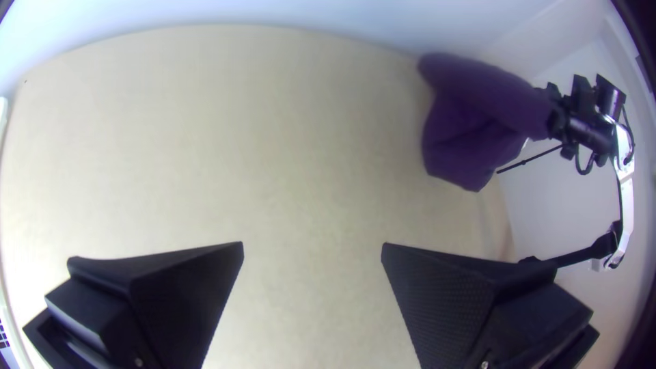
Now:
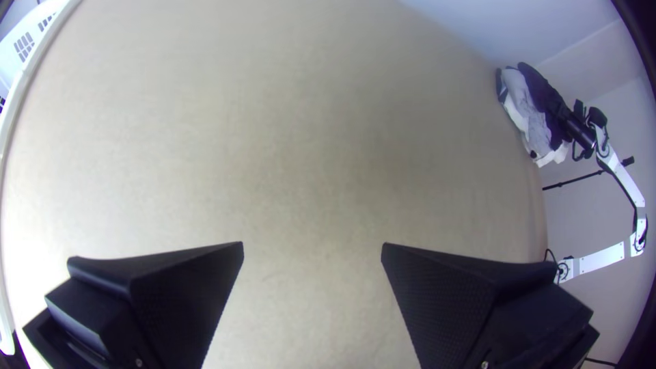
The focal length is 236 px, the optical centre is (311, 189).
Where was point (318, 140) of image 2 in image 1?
hidden
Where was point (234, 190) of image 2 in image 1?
hidden
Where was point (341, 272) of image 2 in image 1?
[271, 357]
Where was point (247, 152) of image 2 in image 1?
hidden
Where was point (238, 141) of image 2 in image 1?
hidden
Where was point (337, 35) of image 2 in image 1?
[235, 127]
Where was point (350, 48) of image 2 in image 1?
[249, 141]
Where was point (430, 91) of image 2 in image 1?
[346, 152]
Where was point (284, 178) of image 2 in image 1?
hidden
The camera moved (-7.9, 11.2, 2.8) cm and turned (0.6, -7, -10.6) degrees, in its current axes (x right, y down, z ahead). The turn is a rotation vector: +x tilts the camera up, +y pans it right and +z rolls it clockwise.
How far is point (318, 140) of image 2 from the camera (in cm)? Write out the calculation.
Same point in image 1: hidden, so can't triangulate
Depth ≈ 21.1 cm
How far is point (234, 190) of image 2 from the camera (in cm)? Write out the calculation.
Same point in image 1: hidden, so can't triangulate
Depth ≈ 17.4 cm
